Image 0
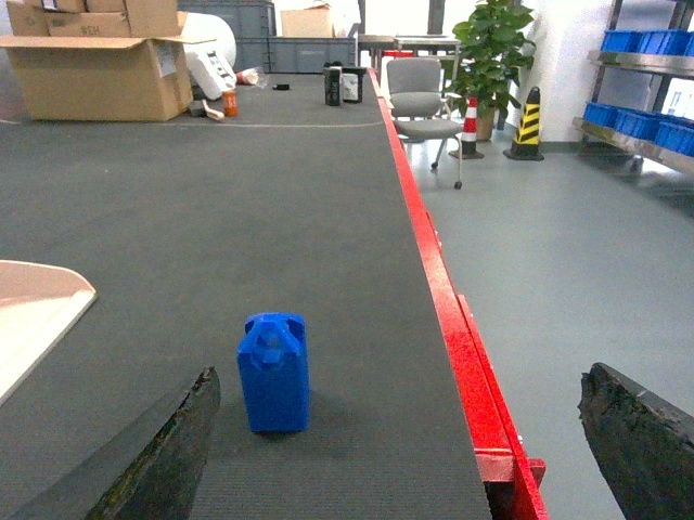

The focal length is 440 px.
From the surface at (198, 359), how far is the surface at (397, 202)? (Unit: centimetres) 50.1
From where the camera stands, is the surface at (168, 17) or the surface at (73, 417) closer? surface at (73, 417)
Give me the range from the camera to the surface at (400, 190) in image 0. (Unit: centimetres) 87.4
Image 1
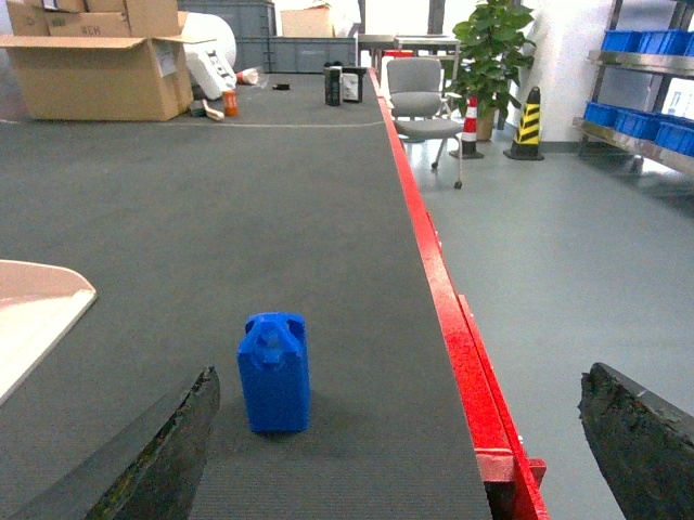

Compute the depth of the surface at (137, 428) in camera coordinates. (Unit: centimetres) 8.3
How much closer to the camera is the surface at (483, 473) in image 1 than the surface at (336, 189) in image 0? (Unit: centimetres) 55.7
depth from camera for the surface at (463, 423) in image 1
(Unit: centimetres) 35.3
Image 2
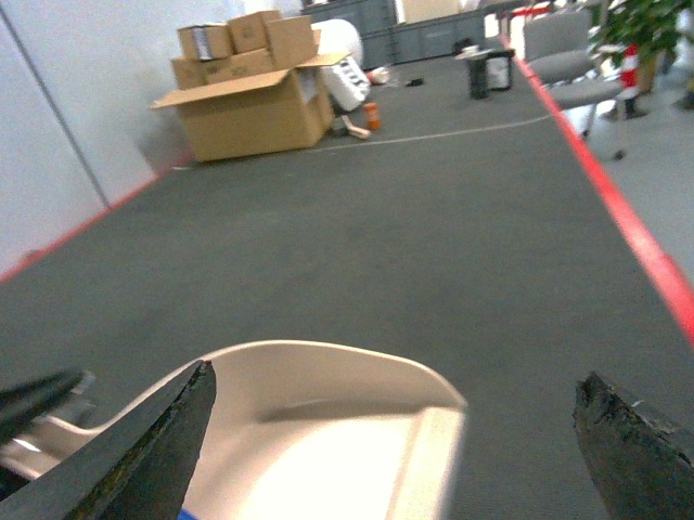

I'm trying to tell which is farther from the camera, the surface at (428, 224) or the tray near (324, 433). surface at (428, 224)
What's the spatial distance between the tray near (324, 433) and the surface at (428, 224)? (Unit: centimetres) 61.5
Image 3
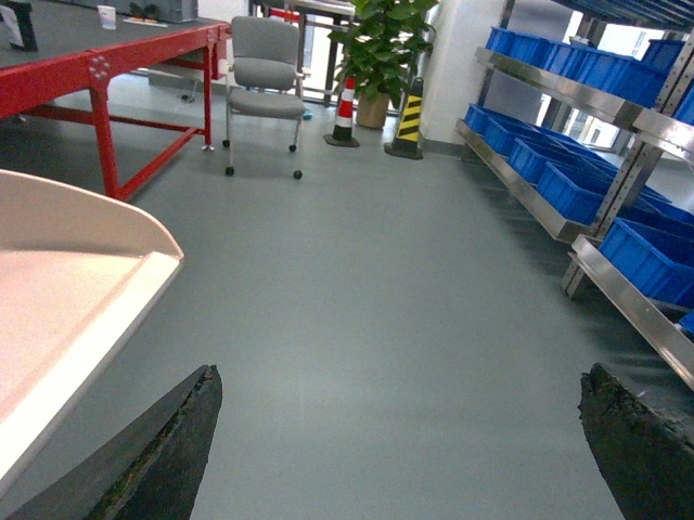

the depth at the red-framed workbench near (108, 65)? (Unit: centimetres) 163.7
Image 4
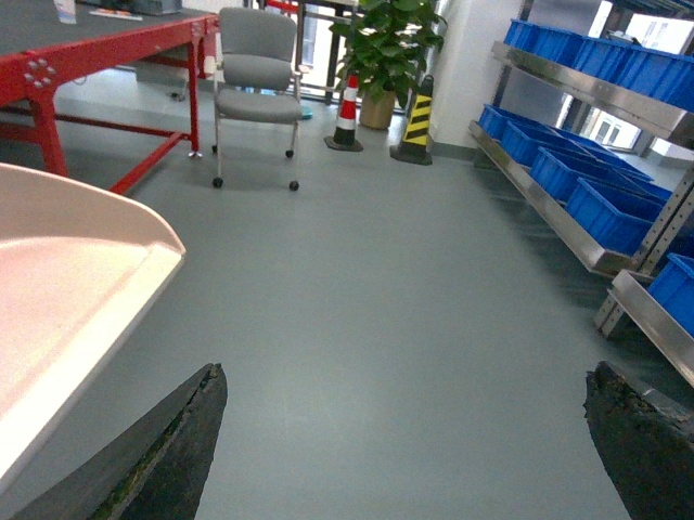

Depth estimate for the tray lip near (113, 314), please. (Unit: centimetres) 23.6
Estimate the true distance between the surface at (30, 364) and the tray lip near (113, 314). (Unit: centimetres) 4.4
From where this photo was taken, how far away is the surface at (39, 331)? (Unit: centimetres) 23.6
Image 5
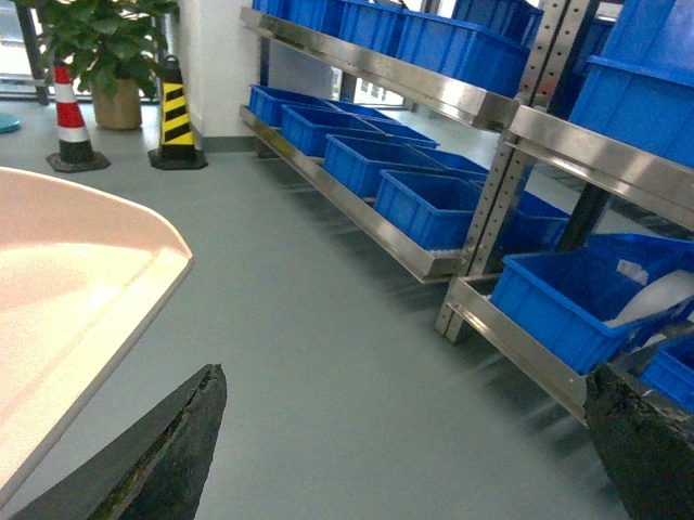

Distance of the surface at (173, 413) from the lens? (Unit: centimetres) 7.8
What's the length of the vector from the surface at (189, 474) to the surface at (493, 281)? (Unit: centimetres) 156.7
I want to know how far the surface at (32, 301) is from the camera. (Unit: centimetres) 25.5
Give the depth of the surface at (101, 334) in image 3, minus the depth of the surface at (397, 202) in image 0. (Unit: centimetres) -58.1
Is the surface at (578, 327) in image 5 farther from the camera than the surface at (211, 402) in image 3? Yes.
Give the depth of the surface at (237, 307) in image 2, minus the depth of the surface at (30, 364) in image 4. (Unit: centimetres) 48.9
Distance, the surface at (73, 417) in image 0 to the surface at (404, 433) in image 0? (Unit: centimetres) 27.1
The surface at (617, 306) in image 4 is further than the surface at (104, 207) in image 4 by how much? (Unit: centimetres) 162.4
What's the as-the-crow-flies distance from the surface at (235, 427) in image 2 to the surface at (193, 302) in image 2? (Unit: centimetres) 52.2
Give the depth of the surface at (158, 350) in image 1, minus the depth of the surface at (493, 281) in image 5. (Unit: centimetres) -112.4
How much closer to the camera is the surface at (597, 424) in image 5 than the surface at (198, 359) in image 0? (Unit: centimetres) 32.6
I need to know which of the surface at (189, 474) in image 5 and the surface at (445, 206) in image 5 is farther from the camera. surface at (445, 206) in image 5
